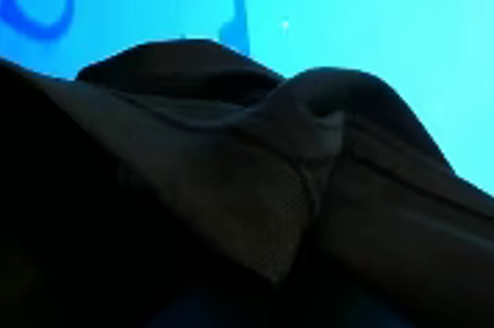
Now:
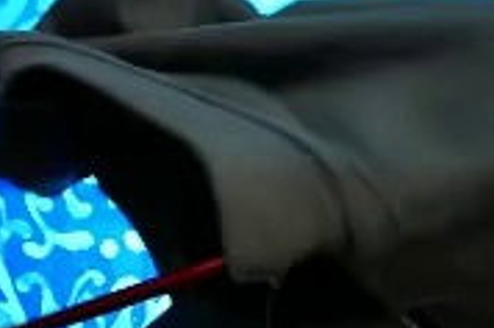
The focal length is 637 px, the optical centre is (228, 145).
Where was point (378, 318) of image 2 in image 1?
on the gripper
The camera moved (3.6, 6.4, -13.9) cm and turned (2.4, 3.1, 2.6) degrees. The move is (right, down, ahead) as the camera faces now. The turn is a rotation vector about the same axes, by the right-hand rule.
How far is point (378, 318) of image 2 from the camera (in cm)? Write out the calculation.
Match in image 1: it moves with the camera, so can't triangulate
Estimated depth ≈ 11.3 cm
